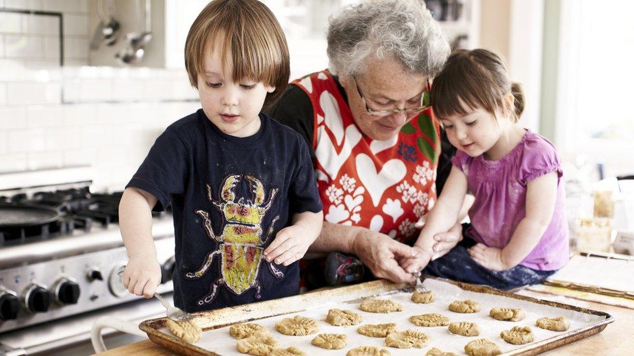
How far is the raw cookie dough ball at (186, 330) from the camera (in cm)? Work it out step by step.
Edge pixels: (167, 328), (201, 328)
Physical size ≈ 5.6 cm
Size in pixels = 201 − 167 = 34 px
Focal length ≈ 730 px
Depth = focal length × physical size ÷ size in pixels = 730 × 5.6 ÷ 34 = 120.2 cm
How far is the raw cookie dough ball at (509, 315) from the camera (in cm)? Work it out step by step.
Edge pixels: (489, 313), (525, 315)
Physical size ≈ 6.7 cm
Size in pixels = √((525 − 489)² + (315 − 313)²) = 36 px
Depth = focal length × physical size ÷ size in pixels = 730 × 6.7 ÷ 36 = 135.9 cm
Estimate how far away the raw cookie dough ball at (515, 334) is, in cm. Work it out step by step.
Edge pixels: (500, 335), (534, 335)
Physical size ≈ 5.8 cm
Size in pixels = 534 − 500 = 34 px
Depth = focal length × physical size ÷ size in pixels = 730 × 5.8 ÷ 34 = 124.5 cm
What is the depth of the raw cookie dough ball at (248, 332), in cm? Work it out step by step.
Edge pixels: (229, 334), (265, 328)
Physical size ≈ 6.2 cm
Size in pixels = √((265 − 229)² + (334 − 328)²) = 36 px
Depth = focal length × physical size ÷ size in pixels = 730 × 6.2 ÷ 36 = 125.7 cm
